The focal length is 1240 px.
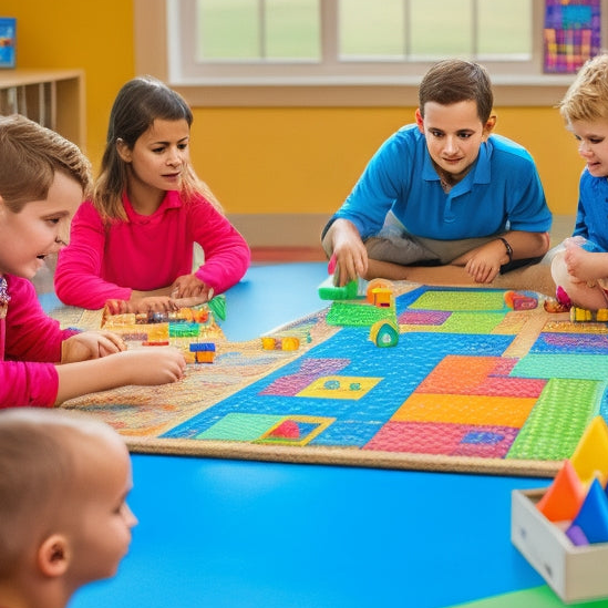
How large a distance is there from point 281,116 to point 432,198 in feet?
5.12

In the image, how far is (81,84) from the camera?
4.41 m

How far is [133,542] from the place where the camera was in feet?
4.63

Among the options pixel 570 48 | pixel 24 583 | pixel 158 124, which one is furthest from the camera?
pixel 570 48

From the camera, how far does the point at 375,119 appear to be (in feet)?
14.2

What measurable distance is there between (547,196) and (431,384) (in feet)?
8.08

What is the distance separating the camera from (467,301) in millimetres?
2687

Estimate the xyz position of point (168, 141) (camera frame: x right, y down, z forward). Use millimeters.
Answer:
(-280, -338, 2604)

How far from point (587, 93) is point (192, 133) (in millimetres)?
2121

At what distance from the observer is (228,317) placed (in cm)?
272

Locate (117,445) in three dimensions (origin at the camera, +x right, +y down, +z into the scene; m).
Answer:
(-0.13, 0.10, 0.89)

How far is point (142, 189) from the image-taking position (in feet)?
8.90

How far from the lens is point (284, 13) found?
4.46 metres

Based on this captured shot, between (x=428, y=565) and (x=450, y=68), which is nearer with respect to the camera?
(x=428, y=565)

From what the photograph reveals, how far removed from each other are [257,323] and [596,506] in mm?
1475

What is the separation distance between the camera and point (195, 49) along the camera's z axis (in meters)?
4.50

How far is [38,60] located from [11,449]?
151 inches

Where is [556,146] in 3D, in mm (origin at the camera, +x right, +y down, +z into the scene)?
(868, -540, 4274)

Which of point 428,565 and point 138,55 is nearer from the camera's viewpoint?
point 428,565

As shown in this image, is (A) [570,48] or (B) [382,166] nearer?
(B) [382,166]

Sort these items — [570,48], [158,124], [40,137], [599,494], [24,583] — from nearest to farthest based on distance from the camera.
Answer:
1. [24,583]
2. [599,494]
3. [40,137]
4. [158,124]
5. [570,48]

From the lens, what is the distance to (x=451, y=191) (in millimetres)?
2898

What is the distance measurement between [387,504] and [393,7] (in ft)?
10.5
